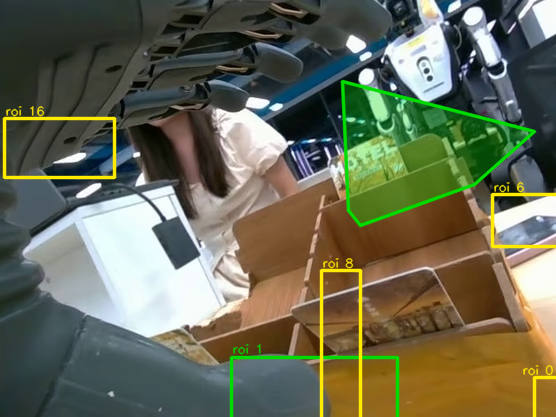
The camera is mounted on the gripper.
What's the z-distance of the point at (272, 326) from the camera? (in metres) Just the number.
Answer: 0.187
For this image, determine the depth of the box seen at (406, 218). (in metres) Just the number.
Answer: 0.239
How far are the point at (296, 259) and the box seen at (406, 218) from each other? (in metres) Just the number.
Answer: 0.105
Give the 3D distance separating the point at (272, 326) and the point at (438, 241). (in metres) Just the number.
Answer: 0.122
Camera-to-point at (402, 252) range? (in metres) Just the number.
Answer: 0.246
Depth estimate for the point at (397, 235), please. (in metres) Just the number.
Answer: 0.244
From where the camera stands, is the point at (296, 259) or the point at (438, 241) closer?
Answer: point at (438, 241)
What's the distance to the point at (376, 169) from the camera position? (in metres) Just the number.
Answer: 0.259
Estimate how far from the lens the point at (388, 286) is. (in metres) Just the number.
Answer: 0.116
